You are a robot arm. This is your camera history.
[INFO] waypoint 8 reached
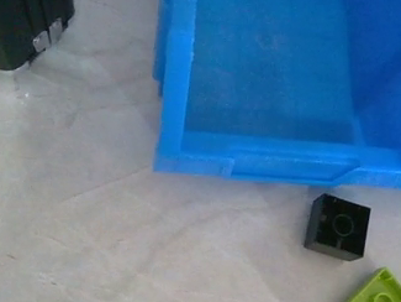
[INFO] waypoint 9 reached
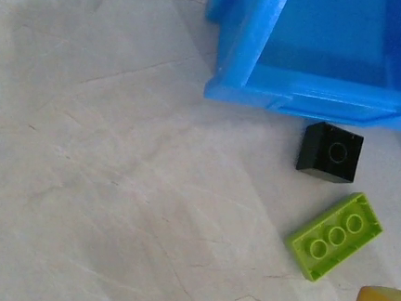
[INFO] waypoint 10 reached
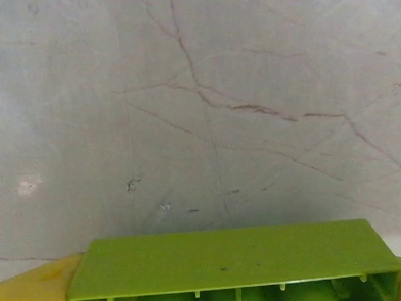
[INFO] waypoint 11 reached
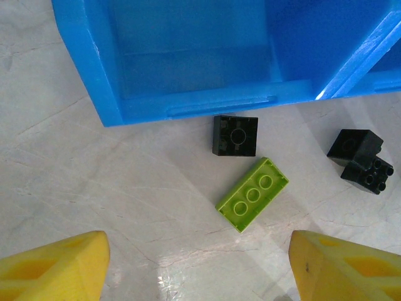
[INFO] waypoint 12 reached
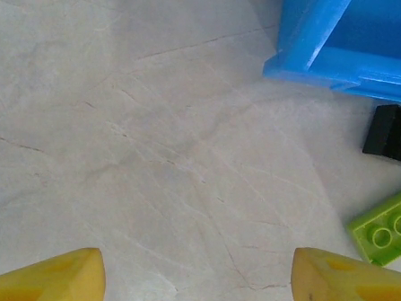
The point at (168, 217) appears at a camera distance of 21.9 cm.
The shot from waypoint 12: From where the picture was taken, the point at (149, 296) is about 22.2 cm away.
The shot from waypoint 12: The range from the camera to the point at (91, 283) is 8.4 cm.
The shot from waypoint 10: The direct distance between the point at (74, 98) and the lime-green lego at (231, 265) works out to 5.2 cm.
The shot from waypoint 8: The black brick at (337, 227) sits 28.8 cm from the camera.
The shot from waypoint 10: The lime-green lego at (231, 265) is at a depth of 8.3 cm.
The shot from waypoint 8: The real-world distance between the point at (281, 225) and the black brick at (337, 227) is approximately 3.6 cm.
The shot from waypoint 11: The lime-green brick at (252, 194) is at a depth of 21.9 cm.
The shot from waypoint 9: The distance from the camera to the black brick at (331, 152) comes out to 24.2 cm.
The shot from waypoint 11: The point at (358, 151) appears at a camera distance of 21.0 cm.
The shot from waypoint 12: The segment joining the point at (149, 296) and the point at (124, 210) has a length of 5.6 cm.
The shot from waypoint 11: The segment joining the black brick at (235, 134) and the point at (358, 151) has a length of 11.0 cm.
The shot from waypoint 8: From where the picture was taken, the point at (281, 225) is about 30.6 cm away.
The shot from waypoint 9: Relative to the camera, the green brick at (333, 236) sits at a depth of 25.4 cm.
